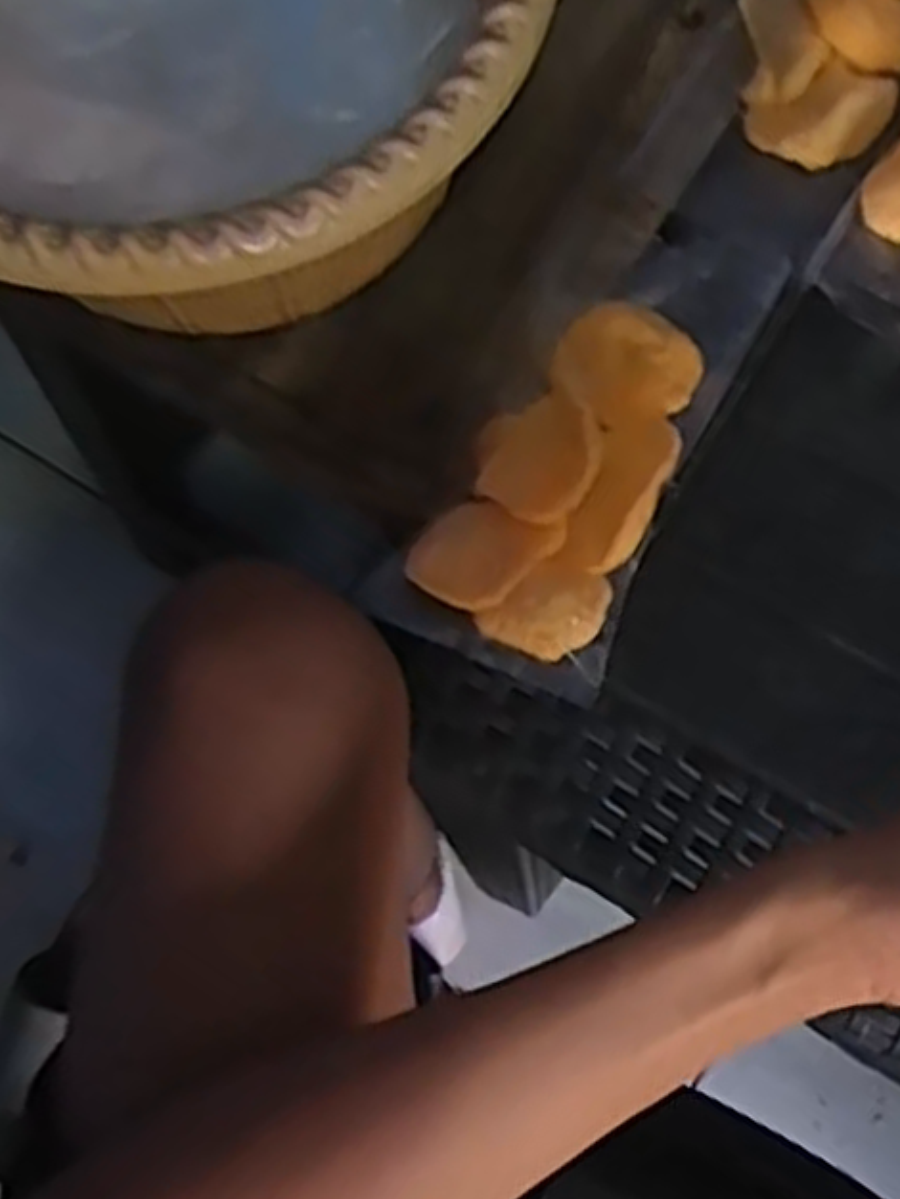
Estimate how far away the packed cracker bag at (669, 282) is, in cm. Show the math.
Edges: (683, 218), (475, 660)
True size ~ 19.1 cm
Size in pixels = sqrt((683 - 475)**2 + (660 - 218)**2) = 488 px
Focal length ~ 1310 px
Distance from the camera = focal length * true size / size in pixels = 1310 * 19.1 / 488 = 51.3 cm
